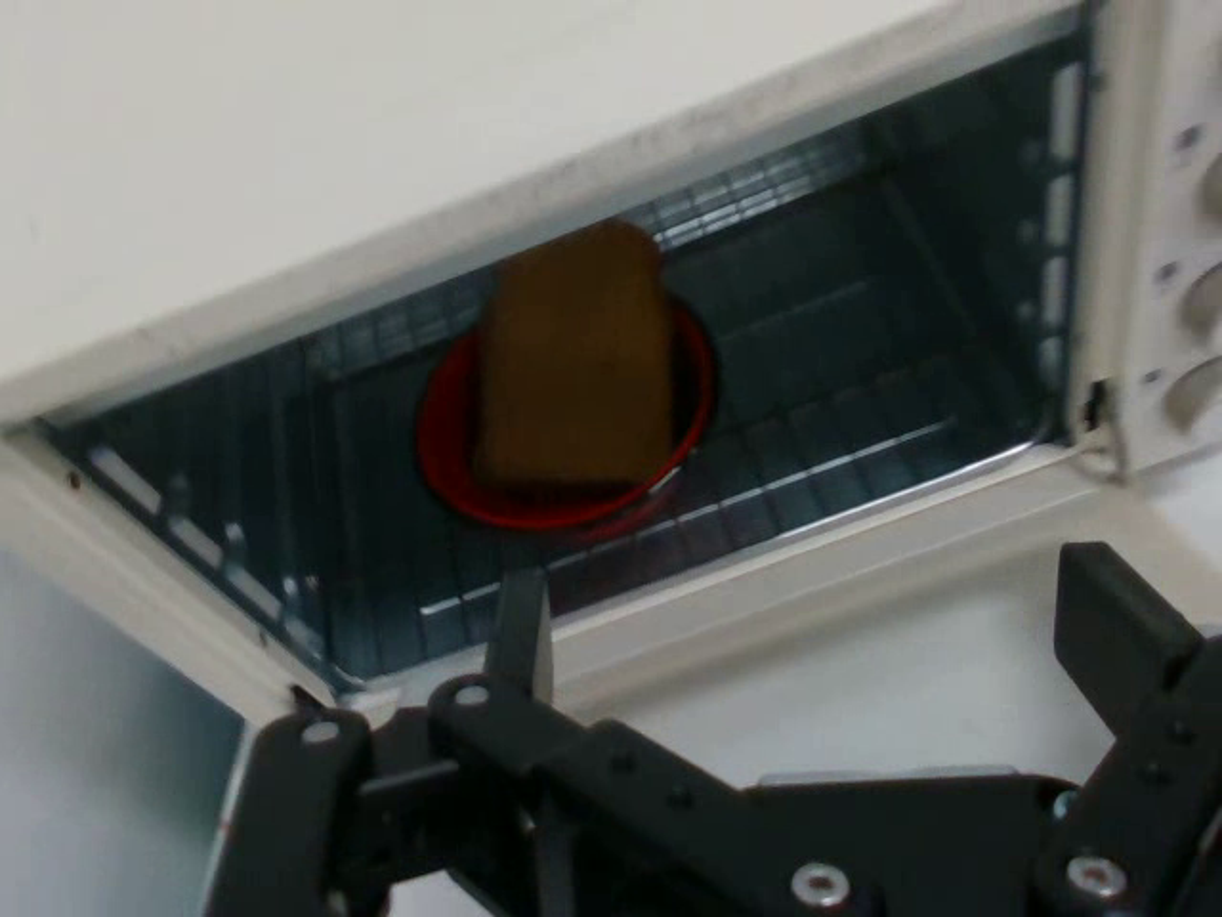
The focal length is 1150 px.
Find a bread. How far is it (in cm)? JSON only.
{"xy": [575, 325], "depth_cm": 61.1}
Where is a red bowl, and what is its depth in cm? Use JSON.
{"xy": [451, 396], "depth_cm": 63.0}
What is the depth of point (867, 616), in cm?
55.7
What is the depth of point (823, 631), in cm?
55.9
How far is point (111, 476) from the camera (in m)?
0.427
